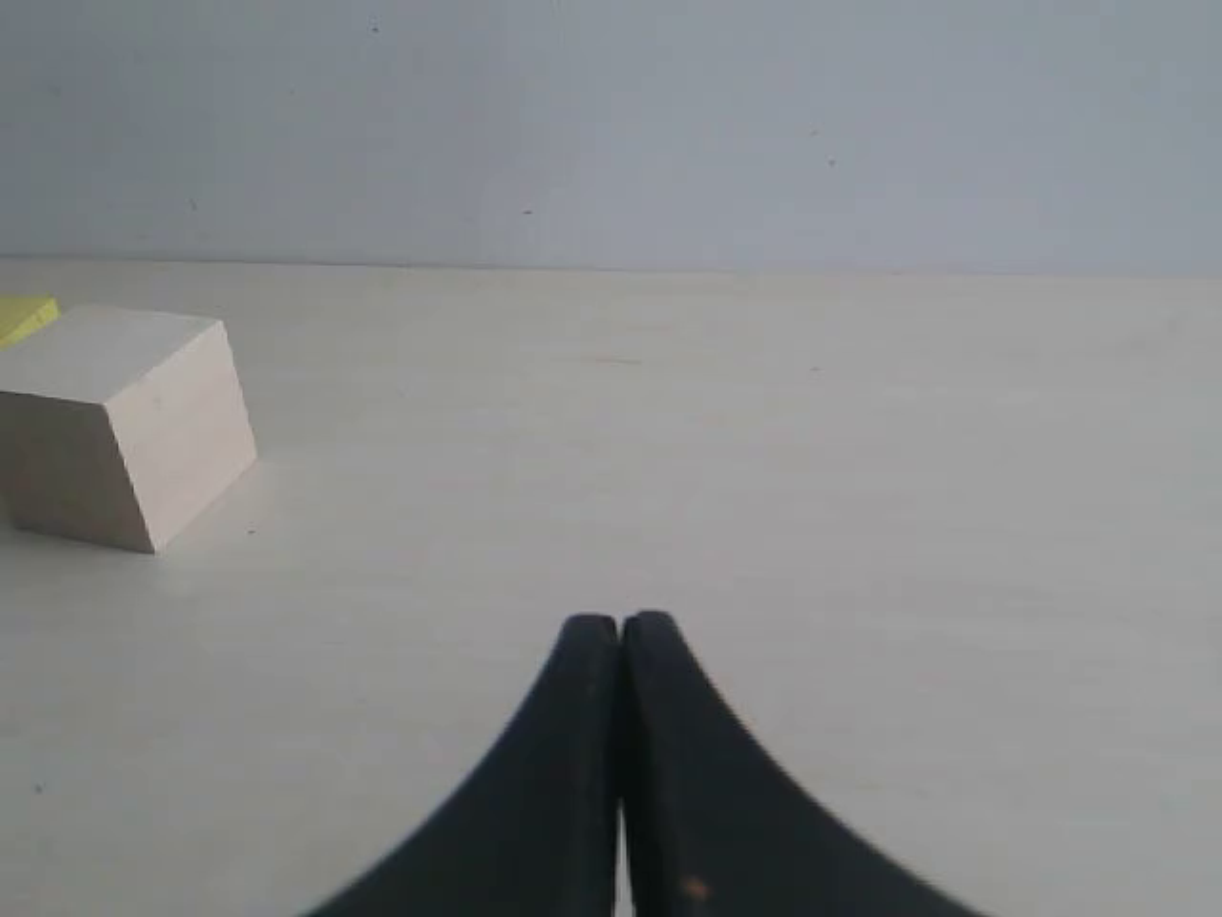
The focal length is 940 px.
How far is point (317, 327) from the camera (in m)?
0.614
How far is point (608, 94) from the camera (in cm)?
62.8
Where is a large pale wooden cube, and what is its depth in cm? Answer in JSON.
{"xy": [125, 428], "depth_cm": 39.2}
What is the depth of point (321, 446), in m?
0.493
